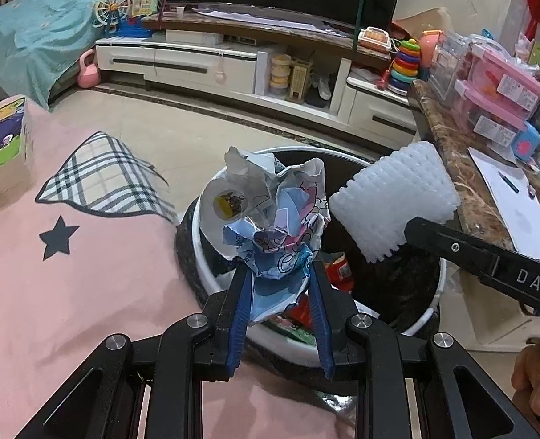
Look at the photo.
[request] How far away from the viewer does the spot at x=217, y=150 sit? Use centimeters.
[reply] About 107.1 cm
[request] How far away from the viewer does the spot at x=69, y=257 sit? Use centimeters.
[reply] About 18.2 cm
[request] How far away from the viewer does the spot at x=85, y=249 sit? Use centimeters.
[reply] About 19.0 cm
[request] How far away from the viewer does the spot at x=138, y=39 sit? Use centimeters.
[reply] About 116.4 cm
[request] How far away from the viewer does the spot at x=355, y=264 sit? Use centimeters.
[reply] About 29.3 cm
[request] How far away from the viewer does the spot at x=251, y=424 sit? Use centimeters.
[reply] About 13.0 cm
